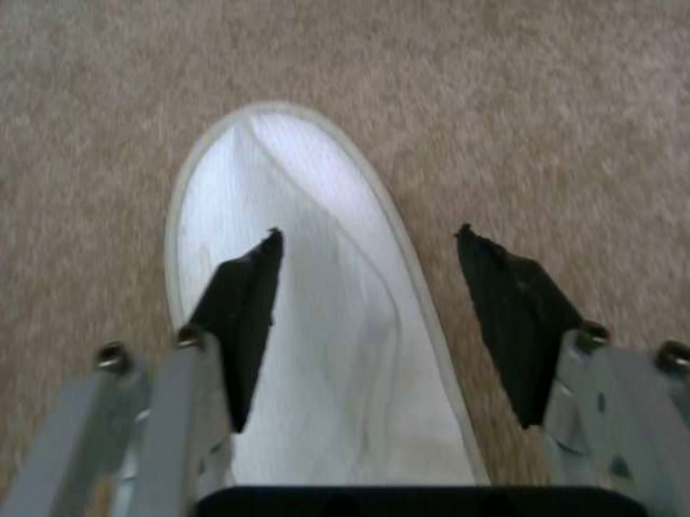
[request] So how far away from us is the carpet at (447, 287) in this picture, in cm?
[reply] 16.6
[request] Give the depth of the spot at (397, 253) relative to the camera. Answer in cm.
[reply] 15.4
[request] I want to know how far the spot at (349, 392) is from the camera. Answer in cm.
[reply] 13.4
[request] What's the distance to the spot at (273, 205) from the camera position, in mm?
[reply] 151
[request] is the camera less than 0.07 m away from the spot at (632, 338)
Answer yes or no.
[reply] no
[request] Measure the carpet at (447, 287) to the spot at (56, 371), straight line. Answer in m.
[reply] 0.189
